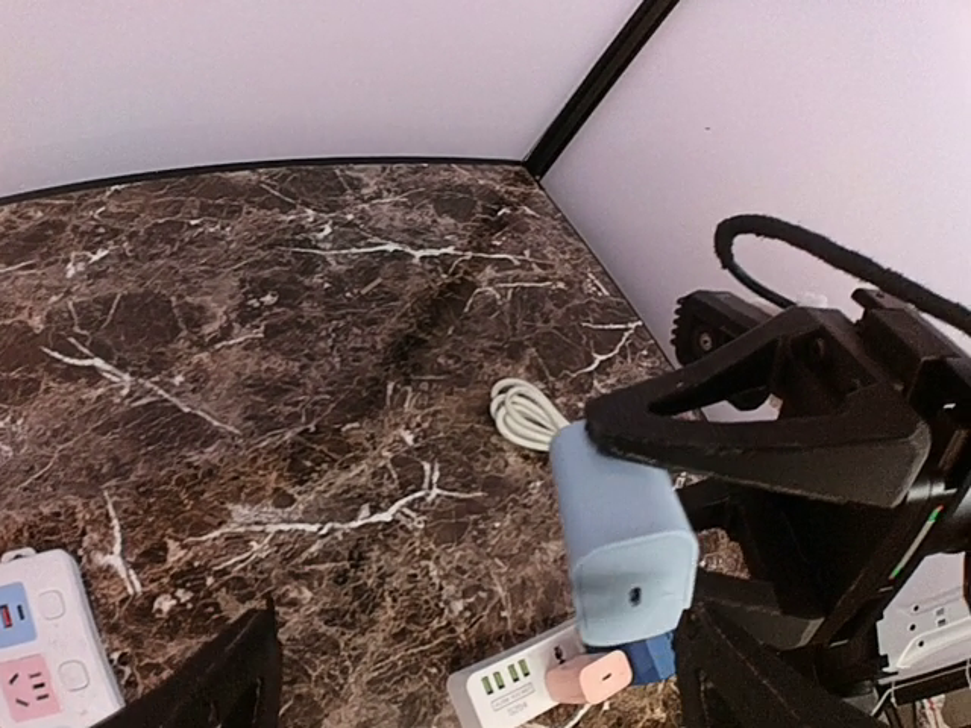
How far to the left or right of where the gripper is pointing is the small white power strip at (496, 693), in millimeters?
13 millimeters to the right
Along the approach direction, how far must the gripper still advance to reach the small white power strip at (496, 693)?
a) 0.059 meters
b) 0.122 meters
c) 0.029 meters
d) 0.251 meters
b
